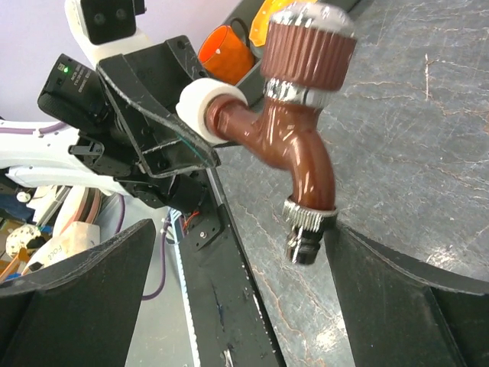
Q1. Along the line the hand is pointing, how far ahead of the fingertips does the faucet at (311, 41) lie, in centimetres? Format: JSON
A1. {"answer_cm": 3.3}

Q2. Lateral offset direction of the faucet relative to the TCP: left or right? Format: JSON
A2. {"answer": "right"}

